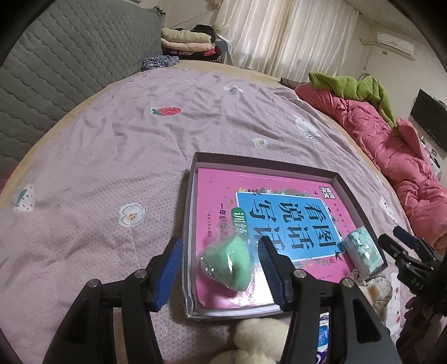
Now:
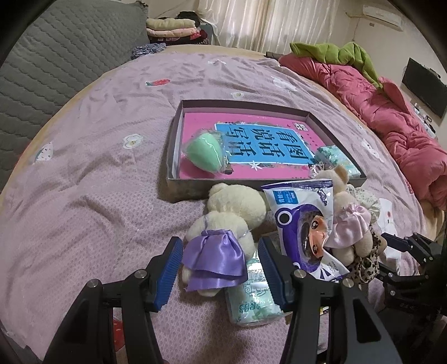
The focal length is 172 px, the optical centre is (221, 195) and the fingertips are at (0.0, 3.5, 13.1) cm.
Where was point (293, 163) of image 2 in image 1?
[321, 256]
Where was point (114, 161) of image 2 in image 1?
[109, 243]
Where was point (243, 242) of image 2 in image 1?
out of view
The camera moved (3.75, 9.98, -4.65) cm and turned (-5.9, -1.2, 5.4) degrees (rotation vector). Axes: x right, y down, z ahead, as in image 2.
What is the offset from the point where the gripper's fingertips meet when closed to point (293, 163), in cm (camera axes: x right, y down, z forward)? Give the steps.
Match in image 1: (321, 256)
Lens distortion: too large to triangulate
Depth ≈ 24.8 cm
Right of the camera ≈ 11.1 cm
Down from the camera ≈ -5.0 cm
From the fingertips = (right, down, depth) − fingertips = (11.1, -5.0, 24.8) − (0.0, 3.5, 13.1) = (11.1, -8.5, 11.7) cm
If I closed now, would that point be between the fingertips? no
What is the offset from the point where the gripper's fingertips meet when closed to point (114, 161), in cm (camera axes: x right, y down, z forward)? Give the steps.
Match in image 1: (109, 243)
Lens distortion: too large to triangulate
Depth ≈ 21.4 cm
Right of the camera ≈ -15.7 cm
Down from the camera ≈ -5.0 cm
From the fingertips = (right, down, depth) − fingertips = (-15.7, -5.0, 21.4) − (0.0, 3.5, 13.1) = (-15.7, -8.5, 8.3) cm
If I closed now, would that point be between the fingertips? no
